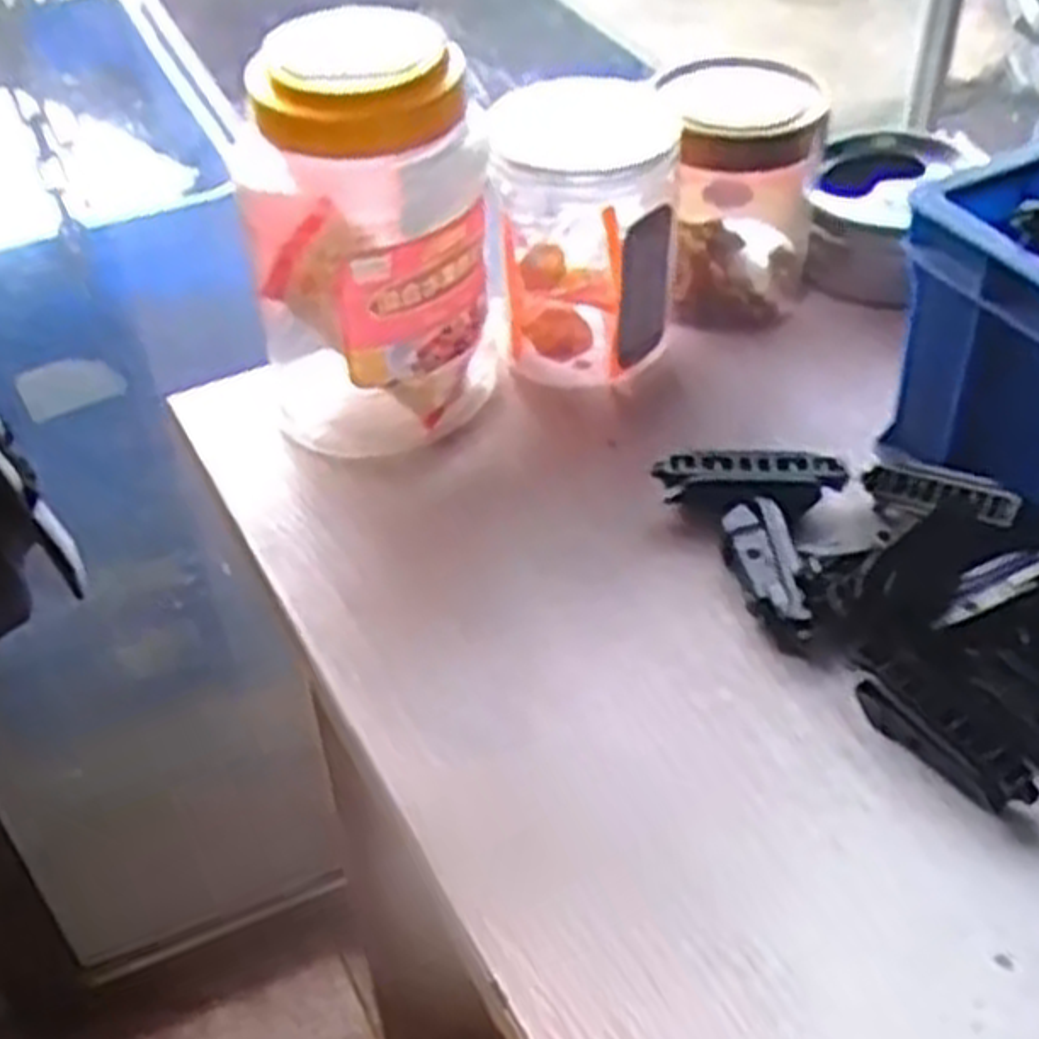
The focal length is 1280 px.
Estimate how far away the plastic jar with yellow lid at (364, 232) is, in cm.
55.0
